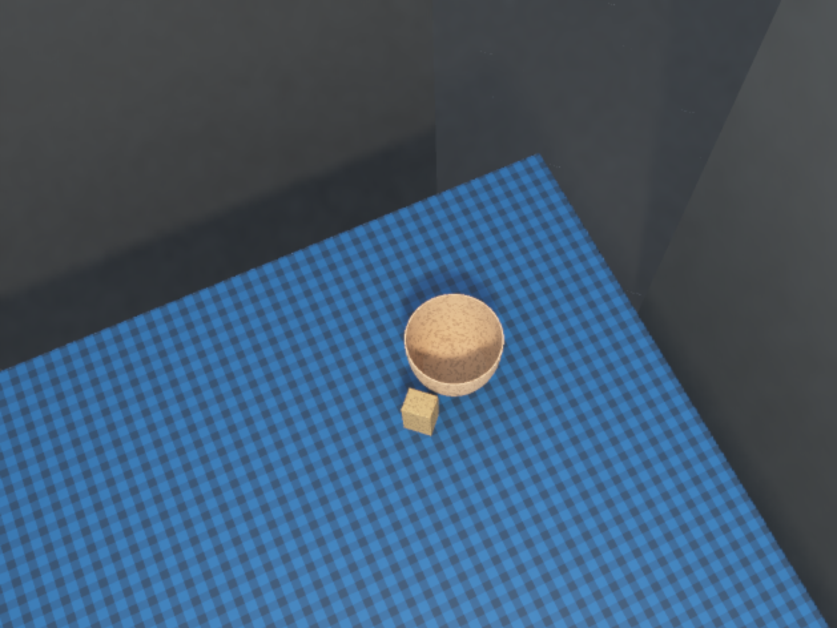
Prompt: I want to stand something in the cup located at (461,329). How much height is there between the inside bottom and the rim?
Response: Roughly 7 cm.

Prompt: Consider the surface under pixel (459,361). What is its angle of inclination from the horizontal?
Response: Roughly 0 degrees.

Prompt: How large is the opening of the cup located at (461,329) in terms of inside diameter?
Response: Roughly 9 cm.

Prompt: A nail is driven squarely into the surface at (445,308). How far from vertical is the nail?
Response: Roughly 84 degrees.

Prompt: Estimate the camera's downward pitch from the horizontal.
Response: Roughly 65 degrees.

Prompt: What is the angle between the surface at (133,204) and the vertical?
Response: Roughly 0 degrees.

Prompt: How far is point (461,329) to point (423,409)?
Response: Roughly 12 cm.

